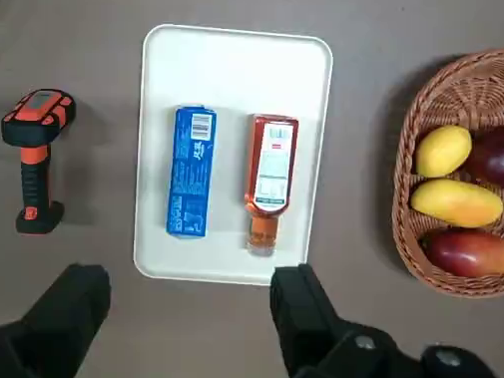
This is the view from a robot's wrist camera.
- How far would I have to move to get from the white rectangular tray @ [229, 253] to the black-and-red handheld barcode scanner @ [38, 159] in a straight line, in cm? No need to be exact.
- roughly 31 cm
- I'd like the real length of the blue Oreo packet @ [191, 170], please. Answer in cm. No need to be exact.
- It measures roughly 18 cm.
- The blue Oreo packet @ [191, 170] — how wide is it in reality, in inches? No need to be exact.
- Probably around 2 in.
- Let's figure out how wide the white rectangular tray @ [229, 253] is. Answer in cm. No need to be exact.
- Roughly 27 cm.
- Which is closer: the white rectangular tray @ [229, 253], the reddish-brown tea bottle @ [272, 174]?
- The reddish-brown tea bottle is closer.
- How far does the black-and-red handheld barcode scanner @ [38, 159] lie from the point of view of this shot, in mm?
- Maybe 497 mm.
